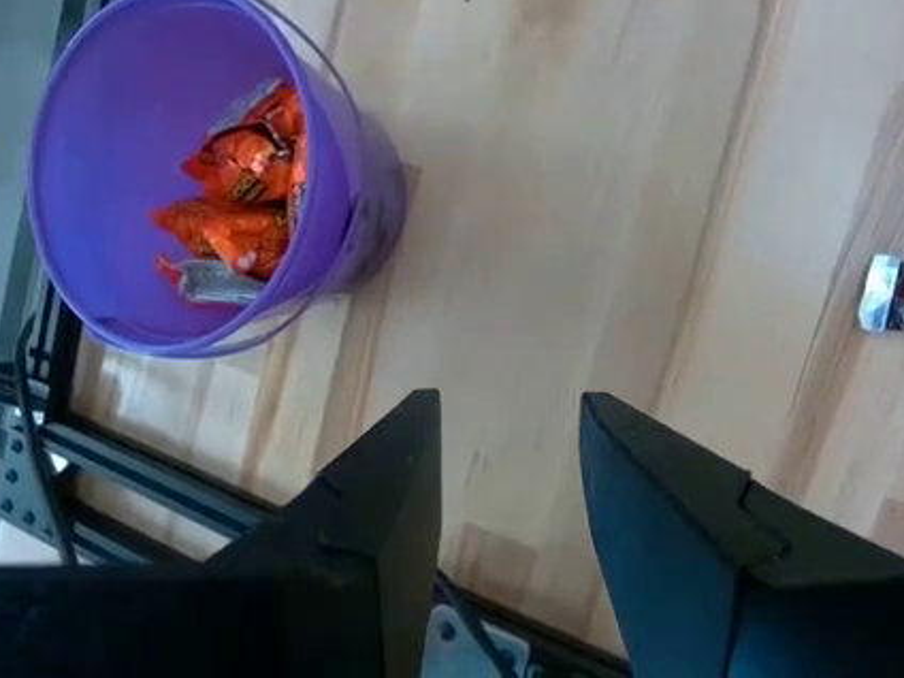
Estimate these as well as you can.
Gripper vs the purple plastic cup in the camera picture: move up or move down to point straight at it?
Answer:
up
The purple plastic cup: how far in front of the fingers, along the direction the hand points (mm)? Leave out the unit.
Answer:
232
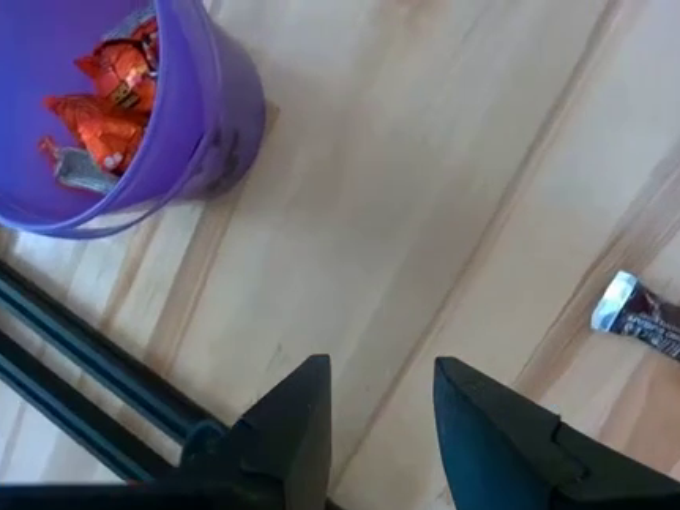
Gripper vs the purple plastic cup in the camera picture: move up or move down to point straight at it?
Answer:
up
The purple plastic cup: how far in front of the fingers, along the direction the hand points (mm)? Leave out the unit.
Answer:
199
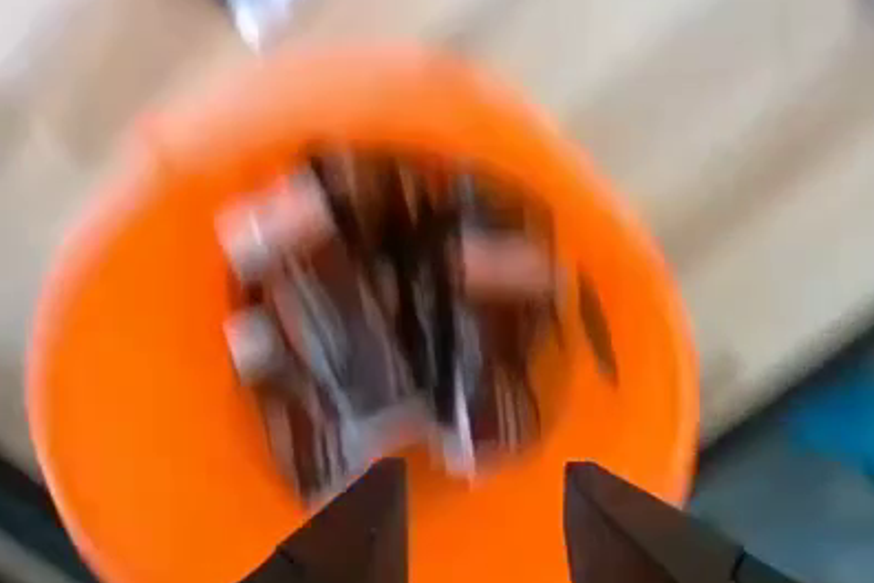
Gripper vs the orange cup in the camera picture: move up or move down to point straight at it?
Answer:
down
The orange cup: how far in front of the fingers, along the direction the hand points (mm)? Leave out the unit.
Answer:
70
